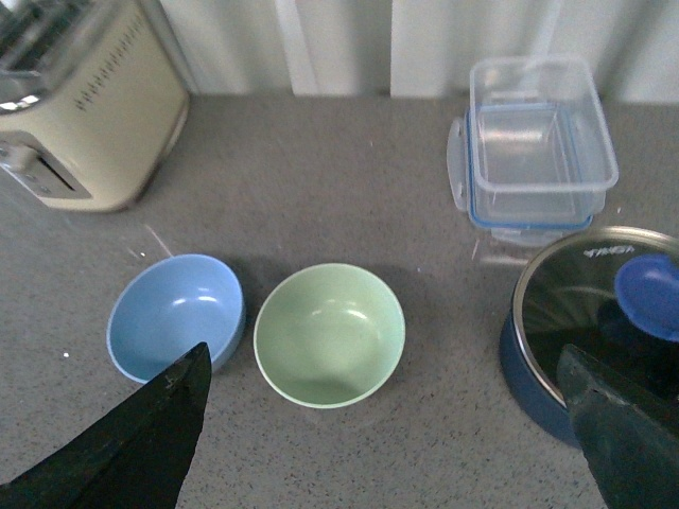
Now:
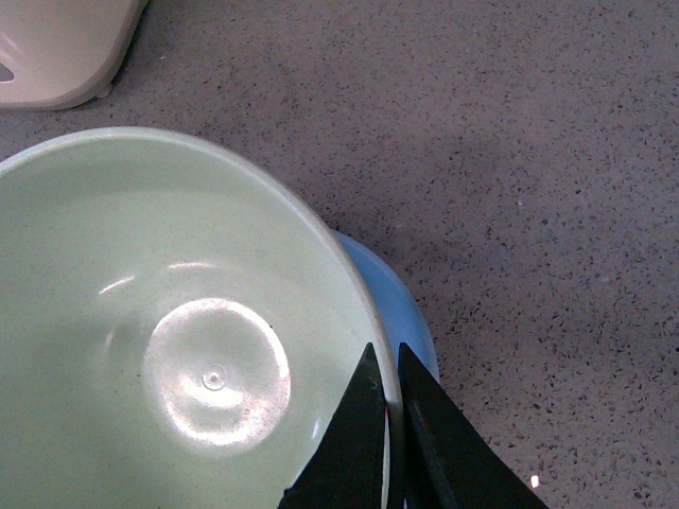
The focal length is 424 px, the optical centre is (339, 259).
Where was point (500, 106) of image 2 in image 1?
[313, 211]
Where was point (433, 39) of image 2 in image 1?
[288, 181]
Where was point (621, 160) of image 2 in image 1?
[362, 235]
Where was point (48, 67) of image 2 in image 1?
[108, 193]
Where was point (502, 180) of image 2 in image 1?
[307, 244]
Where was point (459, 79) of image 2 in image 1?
[297, 199]
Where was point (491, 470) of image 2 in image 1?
on the gripper
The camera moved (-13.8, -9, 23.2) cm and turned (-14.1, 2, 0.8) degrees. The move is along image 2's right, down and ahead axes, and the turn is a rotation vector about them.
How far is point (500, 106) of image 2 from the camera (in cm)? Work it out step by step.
In image 1: (313, 211)
Lens distortion: small
Corrected for the turn = (313, 211) rotated by (14.1, -2, -0.8) degrees = (295, 100)
Disparity in x = 295 − 500 = -205 px
Pixels from centre = 295 − 339 = -44 px
Depth = (focal length × move right − pixels from centre × move ahead) / disparity = (424 × (-13.8) − (-44) × 23.2) / (-205) = (-5851.2 − (-1020.8)) / (-205) = -4830.4 / (-205) = 23.6 cm
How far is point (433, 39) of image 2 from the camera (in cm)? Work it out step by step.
In image 1: (288, 181)
Lens distortion: small
Corrected for the turn = (288, 181) rotated by (14.1, -2, -0.8) degrees = (266, 66)
Disparity in x = 266 − 433 = -167 px
Pixels from centre = 266 − 339 = -73 px
Depth = (focal length × move right − pixels from centre × move ahead) / disparity = (424 × (-13.8) − (-73) × 23.2) / (-167) = (-5851.2 − (-1693.6)) / (-167) = -4157.6 / (-167) = 24.9 cm
